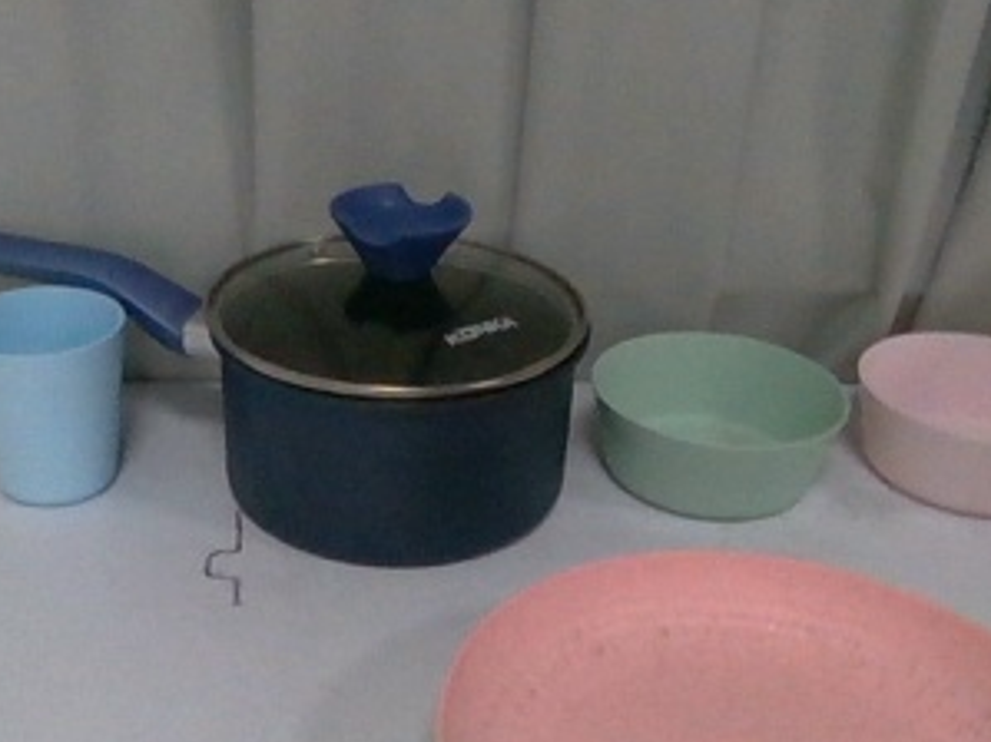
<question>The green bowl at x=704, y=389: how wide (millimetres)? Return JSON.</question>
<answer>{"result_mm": 112}</answer>
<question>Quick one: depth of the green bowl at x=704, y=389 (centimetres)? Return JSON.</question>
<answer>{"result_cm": 67.6}</answer>
